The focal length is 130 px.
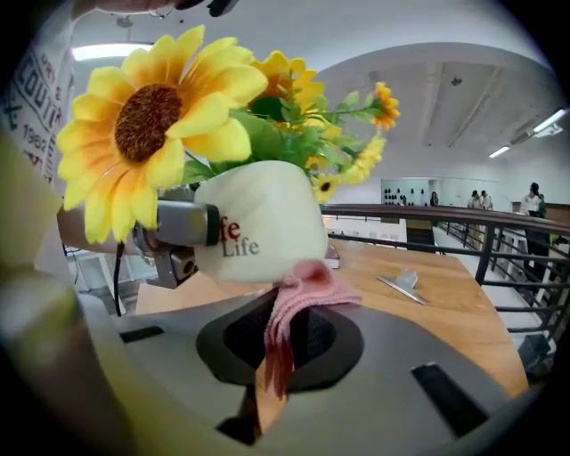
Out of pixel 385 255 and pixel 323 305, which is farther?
pixel 385 255

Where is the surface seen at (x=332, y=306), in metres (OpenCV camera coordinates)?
(0.028, 0.049, 0.071)

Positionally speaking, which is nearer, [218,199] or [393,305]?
[218,199]

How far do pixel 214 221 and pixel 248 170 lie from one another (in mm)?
35

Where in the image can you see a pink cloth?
(298,289)

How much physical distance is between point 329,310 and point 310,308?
0.037 ft

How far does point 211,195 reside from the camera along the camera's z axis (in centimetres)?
8.0

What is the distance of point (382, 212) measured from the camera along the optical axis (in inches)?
28.34

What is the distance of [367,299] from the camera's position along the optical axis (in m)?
0.301

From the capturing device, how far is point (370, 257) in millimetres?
541

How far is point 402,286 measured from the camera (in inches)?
12.13

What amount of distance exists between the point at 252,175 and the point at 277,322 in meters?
0.092

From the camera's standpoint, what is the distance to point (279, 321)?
7.4 centimetres

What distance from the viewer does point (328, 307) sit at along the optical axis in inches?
2.76

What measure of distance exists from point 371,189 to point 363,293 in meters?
6.250

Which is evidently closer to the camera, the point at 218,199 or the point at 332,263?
the point at 218,199

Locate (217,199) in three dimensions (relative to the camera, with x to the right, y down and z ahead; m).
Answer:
(-0.042, -0.016, 0.079)

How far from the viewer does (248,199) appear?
0.247ft
